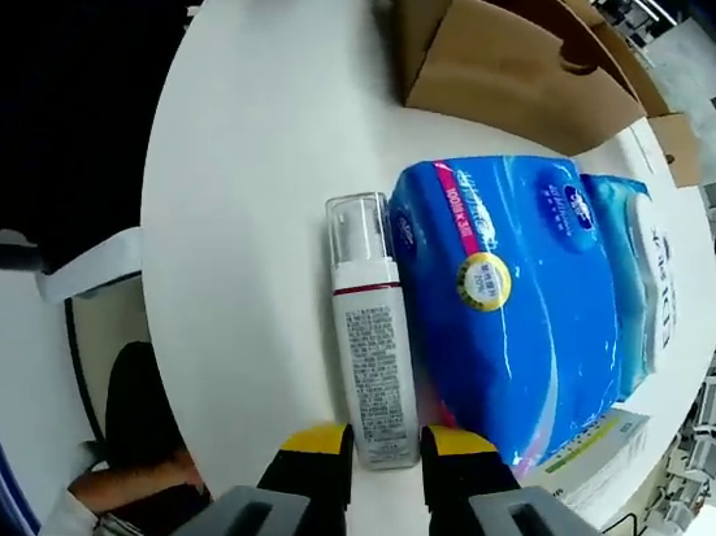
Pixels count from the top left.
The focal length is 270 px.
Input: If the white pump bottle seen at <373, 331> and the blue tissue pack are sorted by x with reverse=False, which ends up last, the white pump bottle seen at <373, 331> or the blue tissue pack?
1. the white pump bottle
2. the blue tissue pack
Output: 2.
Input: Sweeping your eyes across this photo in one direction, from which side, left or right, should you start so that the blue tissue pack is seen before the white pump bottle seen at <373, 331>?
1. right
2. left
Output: 1.
